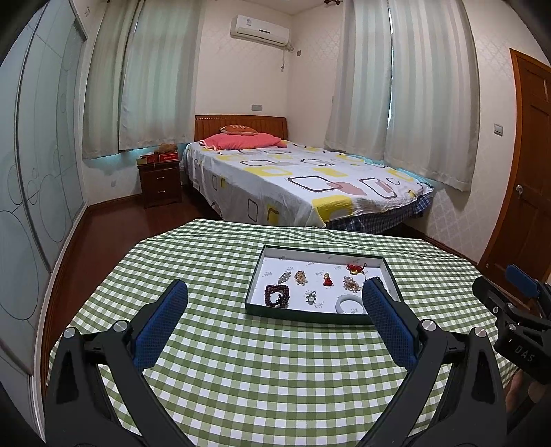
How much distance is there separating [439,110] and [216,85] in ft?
8.000

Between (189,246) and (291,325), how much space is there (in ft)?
1.219

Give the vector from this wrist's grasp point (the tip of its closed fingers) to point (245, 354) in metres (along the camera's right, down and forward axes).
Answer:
(-0.050, 0.187, 0.173)

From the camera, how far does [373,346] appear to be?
314 millimetres

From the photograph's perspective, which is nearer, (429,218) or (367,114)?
(429,218)

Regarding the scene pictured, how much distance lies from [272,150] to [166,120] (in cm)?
126.6

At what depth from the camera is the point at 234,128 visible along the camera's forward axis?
86.55 inches

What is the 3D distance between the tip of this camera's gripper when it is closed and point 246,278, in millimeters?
370

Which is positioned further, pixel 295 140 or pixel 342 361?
pixel 295 140

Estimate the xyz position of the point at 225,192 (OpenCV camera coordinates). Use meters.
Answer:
(-0.335, -0.193, 1.368)

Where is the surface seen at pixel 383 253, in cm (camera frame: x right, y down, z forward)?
(32.7, 9.7, 58.3)

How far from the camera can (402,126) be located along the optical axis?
1.519 meters

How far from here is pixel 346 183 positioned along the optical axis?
1083 millimetres

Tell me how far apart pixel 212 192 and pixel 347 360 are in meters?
1.487

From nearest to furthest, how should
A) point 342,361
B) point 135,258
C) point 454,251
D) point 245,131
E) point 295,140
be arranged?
point 342,361, point 135,258, point 454,251, point 245,131, point 295,140

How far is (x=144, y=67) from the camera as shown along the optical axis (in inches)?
58.53

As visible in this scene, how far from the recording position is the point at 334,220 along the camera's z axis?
831mm

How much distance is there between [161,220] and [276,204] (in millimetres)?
1352

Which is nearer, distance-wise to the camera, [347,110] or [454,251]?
[454,251]

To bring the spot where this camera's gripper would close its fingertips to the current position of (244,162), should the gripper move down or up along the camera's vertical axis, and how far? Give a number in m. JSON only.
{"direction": "up", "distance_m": 0.434}

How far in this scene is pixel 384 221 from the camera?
112.1 cm

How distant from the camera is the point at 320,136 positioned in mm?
2475

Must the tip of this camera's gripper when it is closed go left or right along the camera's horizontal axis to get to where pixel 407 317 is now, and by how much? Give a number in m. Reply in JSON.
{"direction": "right", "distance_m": 0.058}

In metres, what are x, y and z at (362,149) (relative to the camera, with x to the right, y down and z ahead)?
(0.874, -0.730, 1.934)

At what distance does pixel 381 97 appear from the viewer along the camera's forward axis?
1572 millimetres

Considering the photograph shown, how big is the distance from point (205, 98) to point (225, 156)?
3.907 ft

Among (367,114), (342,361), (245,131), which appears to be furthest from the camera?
(245,131)
